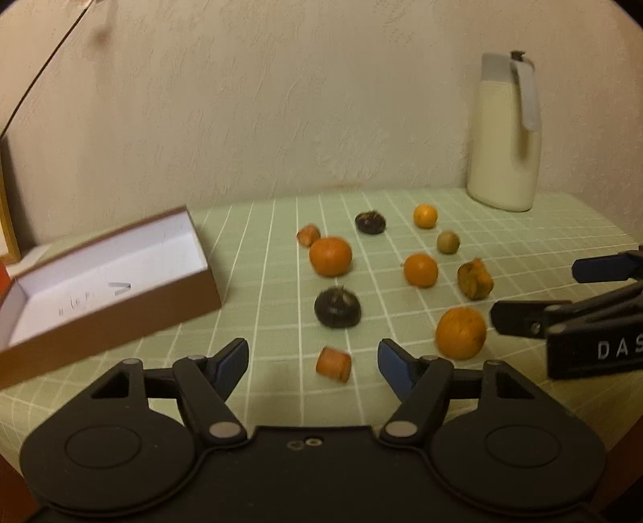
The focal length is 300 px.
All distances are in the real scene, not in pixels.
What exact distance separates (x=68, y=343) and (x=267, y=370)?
195mm

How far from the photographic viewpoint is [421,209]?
372mm

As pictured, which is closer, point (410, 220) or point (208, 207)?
point (410, 220)

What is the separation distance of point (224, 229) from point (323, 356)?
0.30 m

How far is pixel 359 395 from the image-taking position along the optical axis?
0.19 metres

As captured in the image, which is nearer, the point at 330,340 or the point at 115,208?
the point at 330,340

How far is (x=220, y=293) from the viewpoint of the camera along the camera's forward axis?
0.30 metres

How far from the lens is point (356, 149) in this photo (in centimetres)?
49.9

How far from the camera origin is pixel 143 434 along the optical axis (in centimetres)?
5.2

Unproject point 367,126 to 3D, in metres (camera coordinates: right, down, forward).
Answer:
(0.090, -0.255, 0.477)

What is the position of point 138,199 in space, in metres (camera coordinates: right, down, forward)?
(-0.353, -0.145, 0.508)

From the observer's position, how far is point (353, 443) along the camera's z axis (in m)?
0.06

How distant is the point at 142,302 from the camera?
23.1cm

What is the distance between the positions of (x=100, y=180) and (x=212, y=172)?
0.25 meters

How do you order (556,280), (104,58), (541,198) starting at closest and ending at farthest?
(556,280) < (104,58) < (541,198)

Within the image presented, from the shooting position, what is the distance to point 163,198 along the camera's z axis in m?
0.52

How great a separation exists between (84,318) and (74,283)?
206 millimetres
